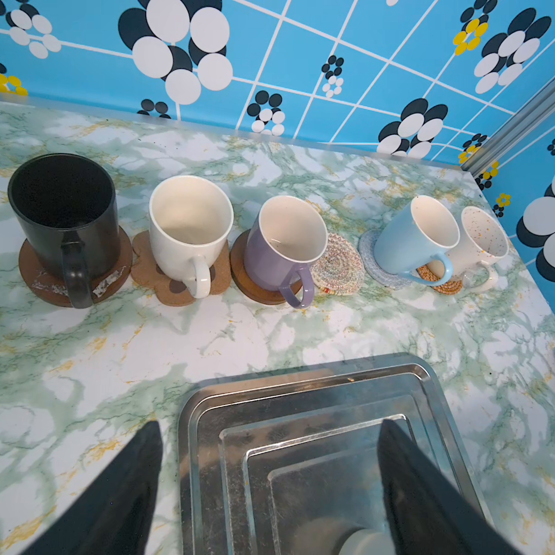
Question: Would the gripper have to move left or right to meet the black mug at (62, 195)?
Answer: left

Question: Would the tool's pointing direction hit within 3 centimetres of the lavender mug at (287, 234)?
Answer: no

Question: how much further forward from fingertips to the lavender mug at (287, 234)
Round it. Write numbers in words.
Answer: thirty-three centimetres

